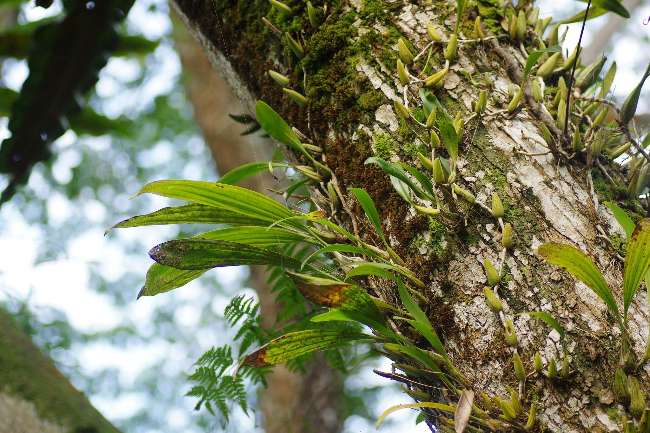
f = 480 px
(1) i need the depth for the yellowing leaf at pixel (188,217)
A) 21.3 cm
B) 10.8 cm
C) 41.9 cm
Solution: C) 41.9 cm
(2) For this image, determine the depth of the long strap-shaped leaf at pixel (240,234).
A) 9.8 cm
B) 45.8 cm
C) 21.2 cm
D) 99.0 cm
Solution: B) 45.8 cm
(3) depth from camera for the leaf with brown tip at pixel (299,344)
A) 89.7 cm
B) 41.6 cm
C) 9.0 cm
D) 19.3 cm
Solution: B) 41.6 cm
